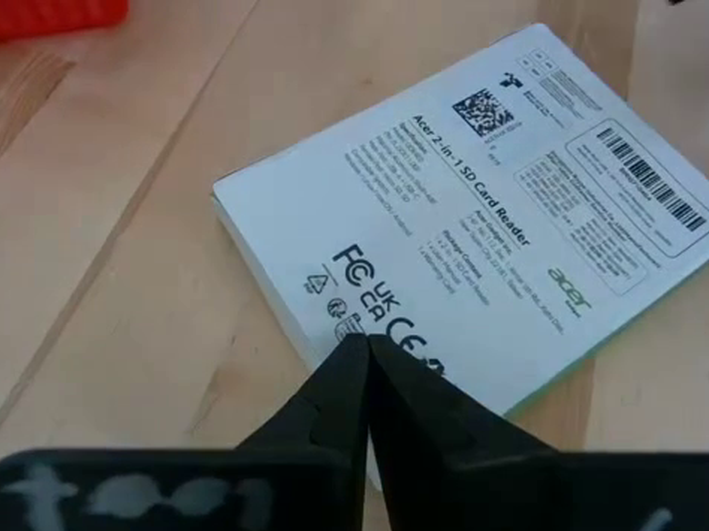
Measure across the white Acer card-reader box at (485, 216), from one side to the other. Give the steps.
Real size ~ 8.5 cm
Edge pixels: (411, 87), (570, 363)
Size in pixels = sqrt((570 - 411)**2 + (363 - 87)**2) = 319 px
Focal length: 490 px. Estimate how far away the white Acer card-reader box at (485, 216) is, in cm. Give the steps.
Distance from the camera = focal length * real size / size in pixels = 490 * 8.5 / 319 = 13.1 cm
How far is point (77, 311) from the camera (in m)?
0.11
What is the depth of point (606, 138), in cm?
13.4
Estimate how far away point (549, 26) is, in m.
0.15
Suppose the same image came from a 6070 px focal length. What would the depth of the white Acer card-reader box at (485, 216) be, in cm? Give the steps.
Distance from the camera = focal length * real size / size in pixels = 6070 * 8.5 / 319 = 161.7 cm
